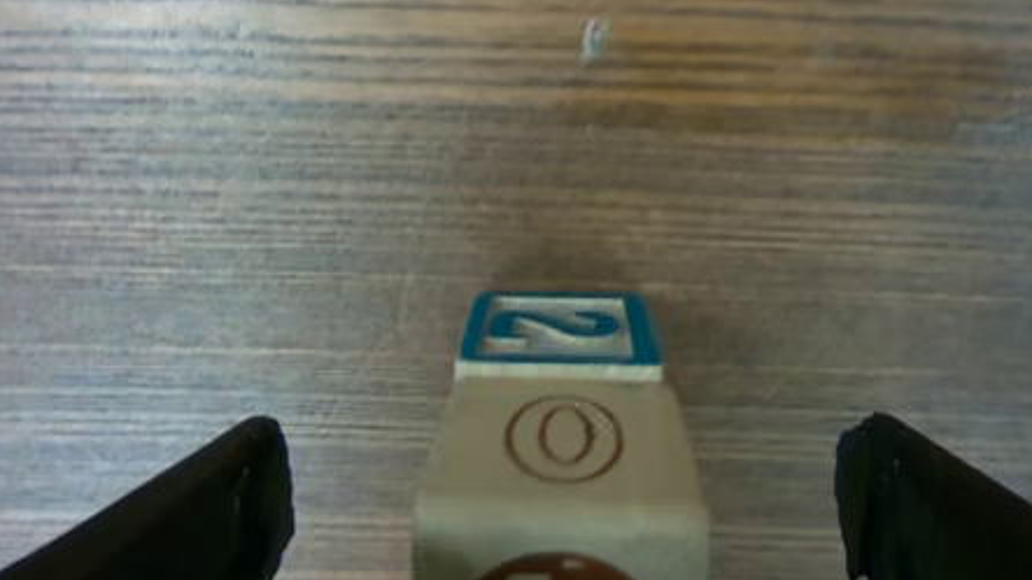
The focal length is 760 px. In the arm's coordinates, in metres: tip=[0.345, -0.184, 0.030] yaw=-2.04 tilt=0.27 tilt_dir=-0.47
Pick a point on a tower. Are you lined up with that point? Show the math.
Tower: pixel (562, 492)
Where the gripper would land: (569, 458)
Gap right in the picture ≈ 0.000 m
Gap up in the picture ≈ 0.005 m, after correcting for the viewing angle (in raw pixels, the point is below the landing spot)
Picture right, in the arm's axes = (cos(yaw), sin(yaw)) = (cos(-2.04), sin(-2.04)) = (-0.452, -0.892)
Picture up, in the arm's axes = (-sin(yaw), cos(yaw)) = (0.892, -0.452)
Move = gap right · picture right + gap up · picture up = 0.000 · (-0.452, -0.892) + 0.005 · (0.892, -0.452) = (0.004, -0.002) m
Goal = tip + move = (0.345, -0.184) + (0.004, -0.002) = (0.349, -0.186) m
Length of the move = √(0.004² + (-0.002)²) = 0.004 m
Lined up (within 0.02 m)? 0.004 < 0.02, so yes
